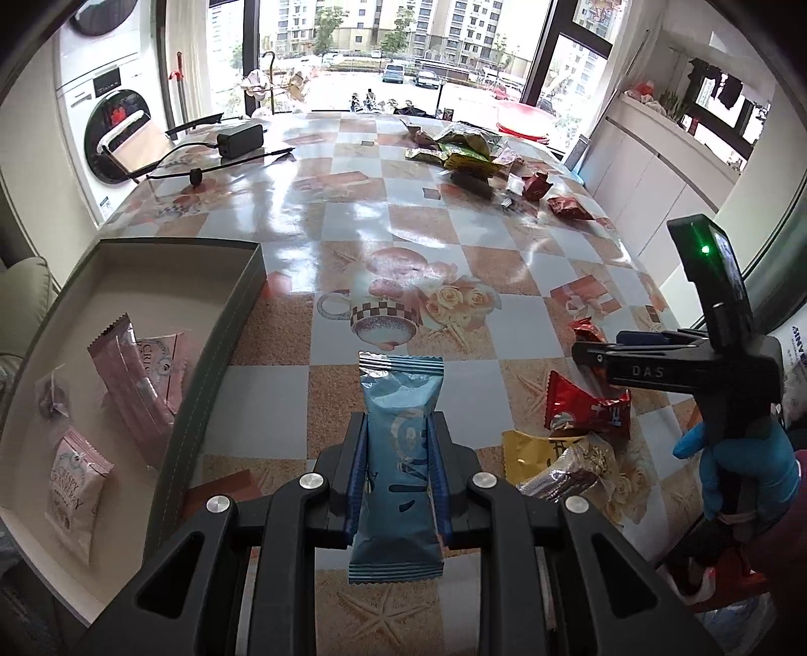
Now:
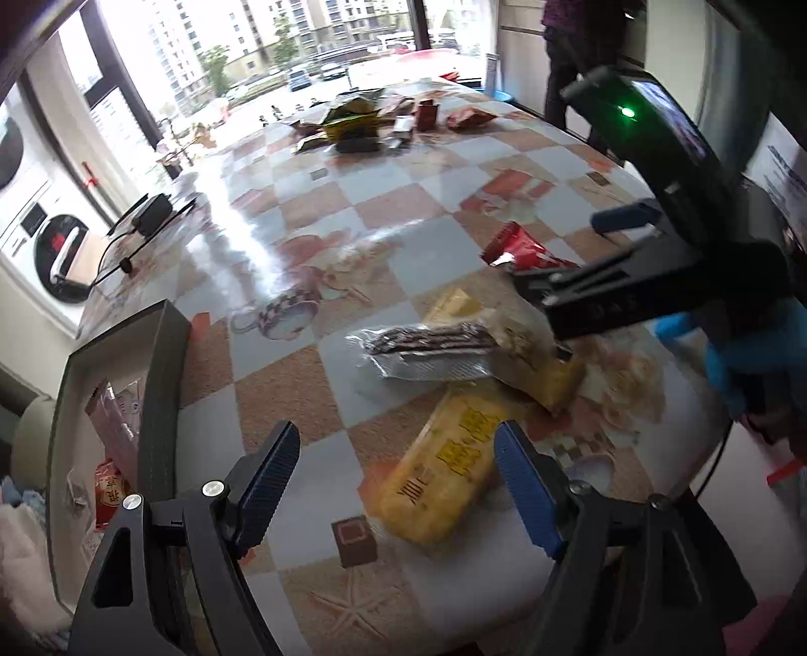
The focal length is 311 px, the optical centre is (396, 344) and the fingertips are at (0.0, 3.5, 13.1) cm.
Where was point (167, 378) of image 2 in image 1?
[233, 327]
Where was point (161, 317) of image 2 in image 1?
[249, 259]
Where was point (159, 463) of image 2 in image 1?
[197, 419]
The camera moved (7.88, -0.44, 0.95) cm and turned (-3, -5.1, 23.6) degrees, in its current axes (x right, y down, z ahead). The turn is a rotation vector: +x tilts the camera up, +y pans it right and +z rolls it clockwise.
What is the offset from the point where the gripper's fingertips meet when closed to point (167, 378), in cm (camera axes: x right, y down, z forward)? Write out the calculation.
In image 1: (233, 327)
Lens distortion: too large to triangulate
Estimated depth ≈ 17.9 cm
Right of the camera ≈ -16.5 cm
Down from the camera ≈ 2.4 cm
Offset = (right, down, depth) - fingertips = (-16.5, 2.4, 17.9) - (0.0, 3.5, 13.1) = (-16.5, -1.1, 4.8) cm
Between the fingers? no
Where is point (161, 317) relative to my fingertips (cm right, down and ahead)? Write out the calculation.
In image 1: (249, 259)
Lens distortion: too large to triangulate
Estimated depth ≈ 18.6 cm
Right of the camera ≈ -17.8 cm
Down from the camera ≈ -2.1 cm
Offset = (right, down, depth) - fingertips = (-17.8, -2.1, 18.6) - (0.0, 3.5, 13.1) = (-17.8, -5.6, 5.5) cm
Between the fingers? no
